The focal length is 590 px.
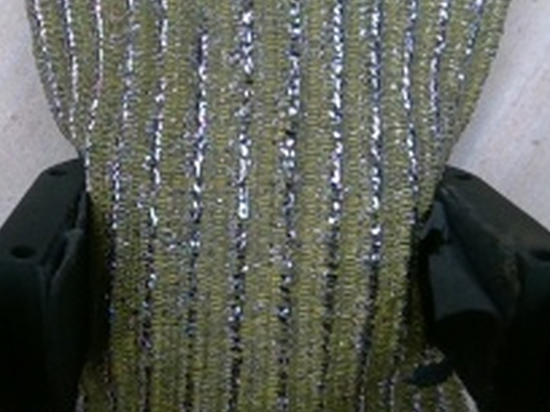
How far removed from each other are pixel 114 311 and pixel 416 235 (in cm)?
4.3

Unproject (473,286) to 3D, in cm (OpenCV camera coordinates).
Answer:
(2.4, 1.0, 7.8)

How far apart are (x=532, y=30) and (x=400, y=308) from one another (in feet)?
0.21

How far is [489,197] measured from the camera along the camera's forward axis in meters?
0.09

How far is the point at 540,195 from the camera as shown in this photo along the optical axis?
11.5cm

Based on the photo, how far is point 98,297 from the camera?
81 mm

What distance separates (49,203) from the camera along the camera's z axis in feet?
0.26

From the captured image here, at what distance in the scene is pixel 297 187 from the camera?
0.254ft

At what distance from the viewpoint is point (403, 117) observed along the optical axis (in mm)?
80

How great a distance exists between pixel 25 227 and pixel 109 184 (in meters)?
0.01

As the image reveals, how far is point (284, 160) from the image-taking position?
3.03 inches

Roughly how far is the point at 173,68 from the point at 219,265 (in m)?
0.03

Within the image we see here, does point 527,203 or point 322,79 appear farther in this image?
point 527,203

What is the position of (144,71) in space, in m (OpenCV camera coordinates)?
(-0.018, -0.018, 0.077)

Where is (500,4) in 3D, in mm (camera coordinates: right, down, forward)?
(30, -28, 82)

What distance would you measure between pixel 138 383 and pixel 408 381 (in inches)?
1.47

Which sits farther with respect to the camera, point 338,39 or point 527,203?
point 527,203

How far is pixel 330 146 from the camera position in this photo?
78 mm

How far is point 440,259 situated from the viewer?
3.22 inches

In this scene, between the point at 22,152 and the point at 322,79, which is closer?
the point at 322,79
